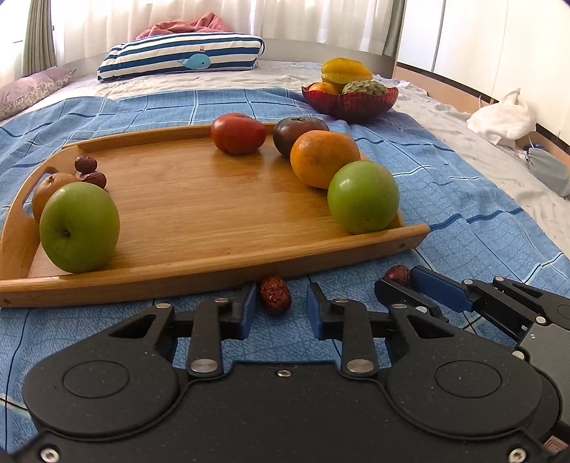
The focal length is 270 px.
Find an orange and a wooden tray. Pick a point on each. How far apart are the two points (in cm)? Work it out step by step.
Orange: pixel (319, 153), depth ≈ 22.4 cm
Wooden tray: pixel (208, 219), depth ≈ 20.7 cm
Offset across the image ≈ 10.7 cm
Depth offset = 22.4 - 20.7 = 1.7 cm
Distance = √(offset across the image² + depth offset²) = √(10.7² + 1.7²) = 10.8 cm
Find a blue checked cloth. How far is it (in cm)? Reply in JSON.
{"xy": [481, 237], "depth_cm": 23.9}
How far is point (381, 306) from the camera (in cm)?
16.5
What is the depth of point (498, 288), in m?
0.134
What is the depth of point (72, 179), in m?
0.162
